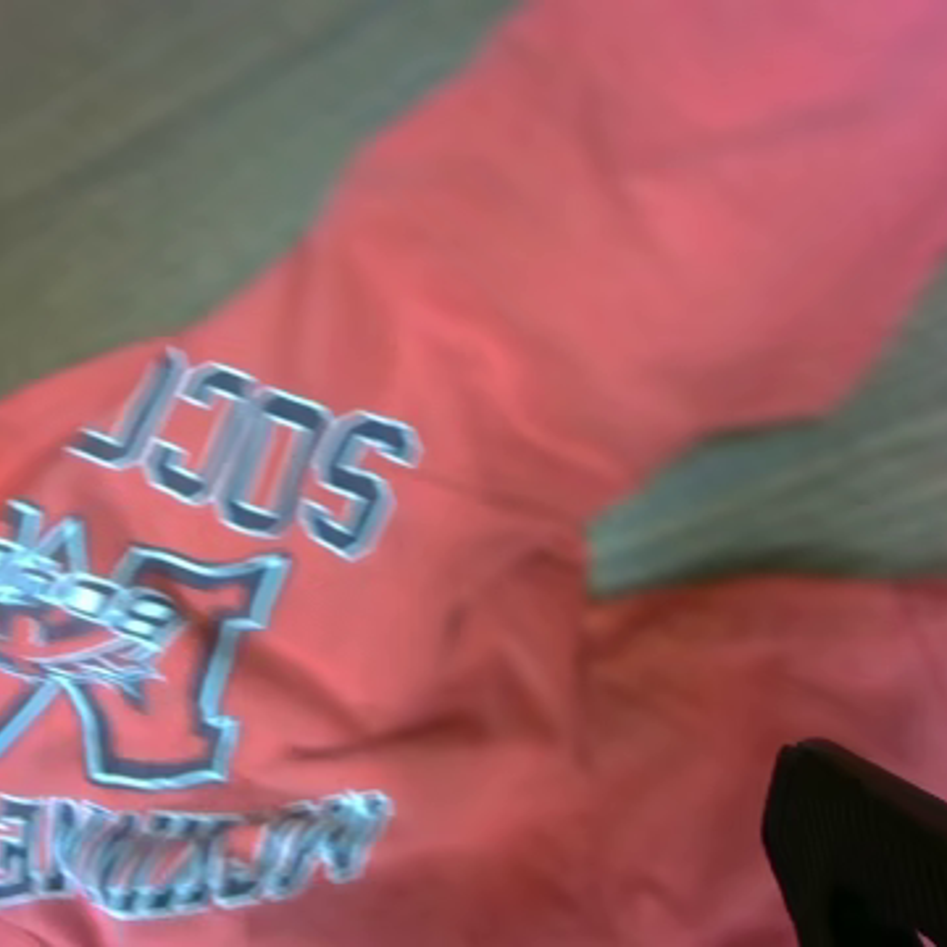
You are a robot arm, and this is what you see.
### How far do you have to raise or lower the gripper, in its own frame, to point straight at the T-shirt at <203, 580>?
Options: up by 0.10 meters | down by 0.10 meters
down by 0.10 meters

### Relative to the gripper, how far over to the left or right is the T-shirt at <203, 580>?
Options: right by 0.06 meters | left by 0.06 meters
left by 0.06 meters

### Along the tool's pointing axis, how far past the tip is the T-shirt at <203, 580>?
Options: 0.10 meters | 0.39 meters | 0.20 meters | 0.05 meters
0.20 meters

